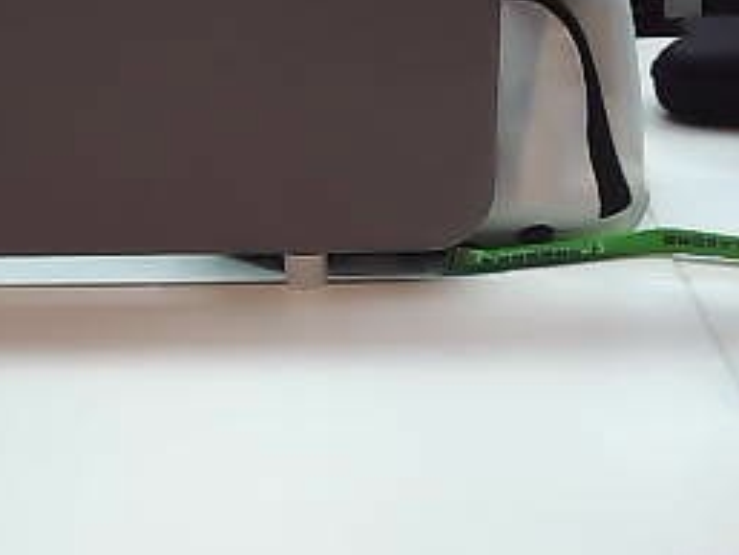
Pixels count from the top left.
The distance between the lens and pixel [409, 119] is 26.9 in.
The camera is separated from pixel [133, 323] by 26.7 in.
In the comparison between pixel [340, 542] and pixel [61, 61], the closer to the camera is pixel [340, 542].
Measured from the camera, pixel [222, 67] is 26.5 in away.
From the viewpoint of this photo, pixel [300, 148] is 27.1 in away.
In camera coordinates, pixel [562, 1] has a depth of 29.1 in.
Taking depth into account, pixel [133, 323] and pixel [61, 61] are 5.5 in apart.
